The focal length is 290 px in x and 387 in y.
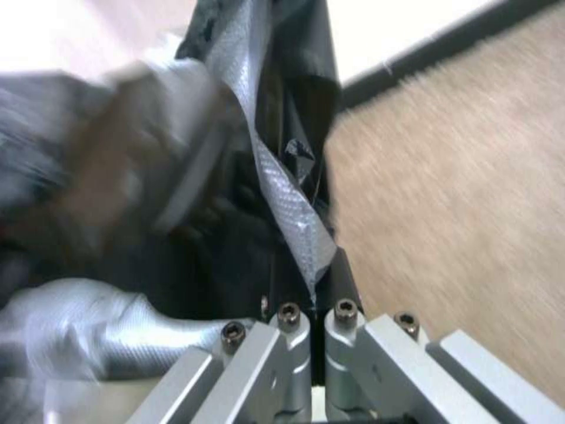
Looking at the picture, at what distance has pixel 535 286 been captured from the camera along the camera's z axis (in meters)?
0.344

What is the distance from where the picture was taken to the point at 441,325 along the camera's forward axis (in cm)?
36.6

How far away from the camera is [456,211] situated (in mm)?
411

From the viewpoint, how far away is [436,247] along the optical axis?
0.404 meters

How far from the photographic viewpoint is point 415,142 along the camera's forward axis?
0.477 m

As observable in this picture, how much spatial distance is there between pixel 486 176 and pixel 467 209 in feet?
0.159

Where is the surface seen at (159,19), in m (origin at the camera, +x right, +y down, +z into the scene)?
(-0.193, -0.229, 0.442)

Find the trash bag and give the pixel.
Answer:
(289, 205)

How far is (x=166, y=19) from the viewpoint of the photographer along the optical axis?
44.4 cm

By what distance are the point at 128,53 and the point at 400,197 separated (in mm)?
479

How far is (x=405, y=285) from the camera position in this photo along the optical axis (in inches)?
15.81

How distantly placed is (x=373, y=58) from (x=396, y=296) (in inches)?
13.50

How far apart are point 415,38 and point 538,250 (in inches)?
13.34

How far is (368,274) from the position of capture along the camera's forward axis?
42.7 cm

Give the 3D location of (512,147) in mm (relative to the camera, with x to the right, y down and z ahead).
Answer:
(336, -74, 413)
